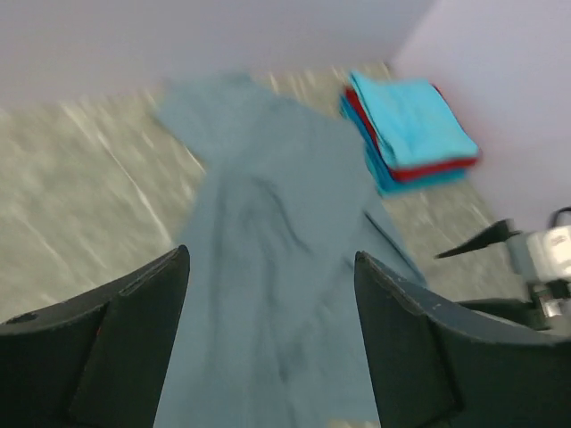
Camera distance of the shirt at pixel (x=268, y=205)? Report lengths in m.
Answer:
0.547 m.
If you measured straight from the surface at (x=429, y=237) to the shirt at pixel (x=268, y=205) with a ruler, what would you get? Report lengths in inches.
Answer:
12.3 in.
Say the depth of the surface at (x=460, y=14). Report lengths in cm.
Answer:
70.1 cm.
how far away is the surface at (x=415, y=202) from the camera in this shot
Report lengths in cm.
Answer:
66.8 cm.
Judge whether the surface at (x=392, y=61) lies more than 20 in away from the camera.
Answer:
Yes.
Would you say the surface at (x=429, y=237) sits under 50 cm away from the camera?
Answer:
No.
